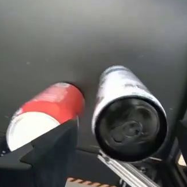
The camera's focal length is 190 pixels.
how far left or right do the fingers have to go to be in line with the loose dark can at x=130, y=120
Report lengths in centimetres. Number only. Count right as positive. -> 0.4
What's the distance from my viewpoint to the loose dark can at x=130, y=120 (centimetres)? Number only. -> 13.6
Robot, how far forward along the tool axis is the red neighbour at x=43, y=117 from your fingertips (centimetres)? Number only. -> 5.4
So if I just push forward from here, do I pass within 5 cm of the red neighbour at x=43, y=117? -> no
